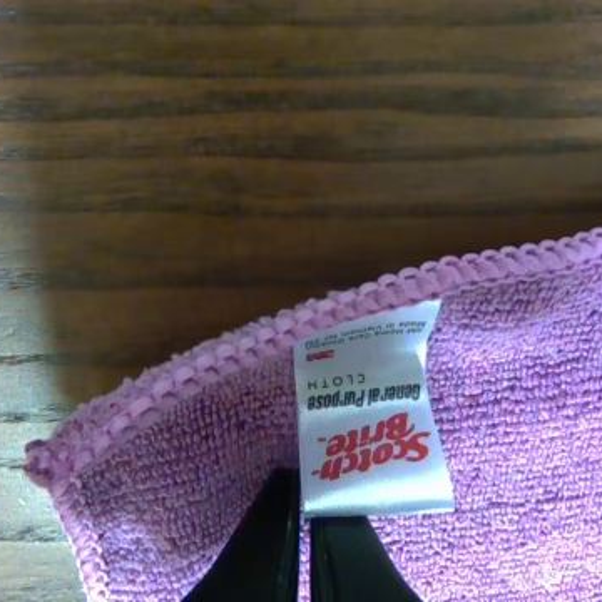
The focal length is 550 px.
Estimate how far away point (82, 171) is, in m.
0.07
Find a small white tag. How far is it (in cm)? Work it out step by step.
Position in the image: (373, 462)
Endpoints: (364, 318), (379, 514)
Size in pixels = sqrt((379 - 364)**2 + (514 - 318)**2) = 197 px
Real size ~ 2.9 cm
Distance = focal length * real size / size in pixels = 550 * 2.9 / 197 = 8.1 cm
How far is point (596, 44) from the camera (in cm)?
7.6
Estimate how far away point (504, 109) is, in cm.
7.8
